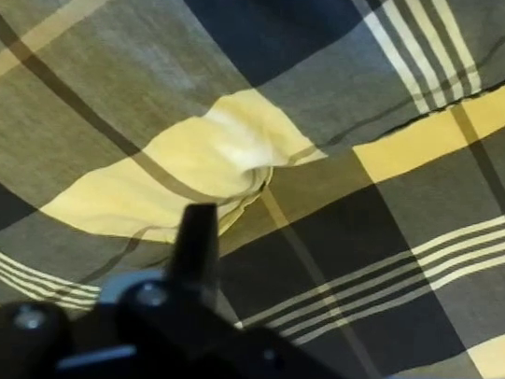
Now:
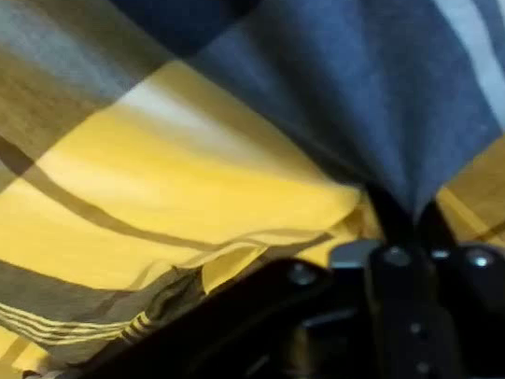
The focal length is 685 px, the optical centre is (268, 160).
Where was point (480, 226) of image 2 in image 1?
out of view
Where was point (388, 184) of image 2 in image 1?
moved
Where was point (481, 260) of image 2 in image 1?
on the gripper
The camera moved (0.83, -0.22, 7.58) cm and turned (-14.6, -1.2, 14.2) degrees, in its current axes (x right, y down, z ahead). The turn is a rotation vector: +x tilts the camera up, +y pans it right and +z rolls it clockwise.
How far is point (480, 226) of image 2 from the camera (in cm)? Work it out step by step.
Match in image 1: out of view, so can't triangulate
Depth ≈ 55.7 cm
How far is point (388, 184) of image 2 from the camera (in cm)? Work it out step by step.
Match in image 1: it moved, so can't triangulate
Depth ≈ 15.3 cm
